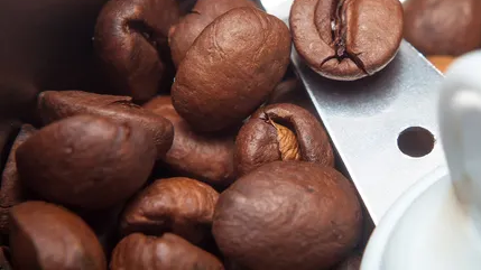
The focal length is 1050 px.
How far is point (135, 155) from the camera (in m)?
0.088
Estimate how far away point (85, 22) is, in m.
0.106
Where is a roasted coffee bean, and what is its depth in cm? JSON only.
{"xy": [86, 161], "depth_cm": 8.7}
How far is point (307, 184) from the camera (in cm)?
8.9
